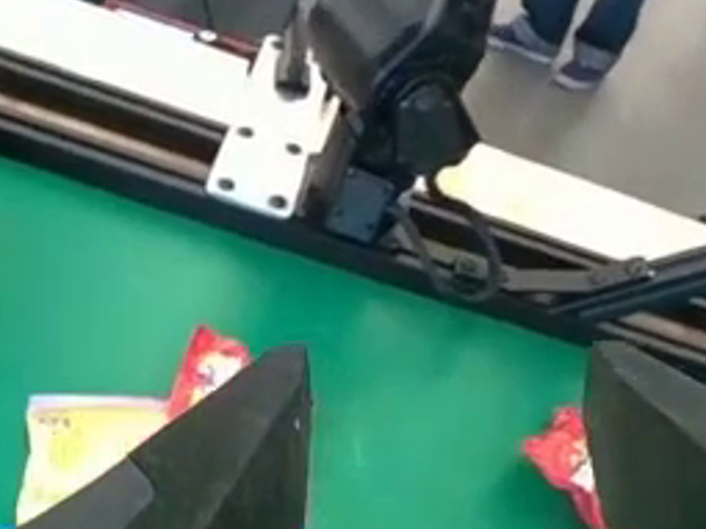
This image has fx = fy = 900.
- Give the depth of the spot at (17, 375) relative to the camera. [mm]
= 397
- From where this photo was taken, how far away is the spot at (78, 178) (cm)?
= 49.6
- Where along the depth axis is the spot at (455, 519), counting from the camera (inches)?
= 16.3
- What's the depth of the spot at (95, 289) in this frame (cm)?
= 44.6
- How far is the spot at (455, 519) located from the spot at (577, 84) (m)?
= 2.419
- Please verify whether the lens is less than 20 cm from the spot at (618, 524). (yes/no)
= yes
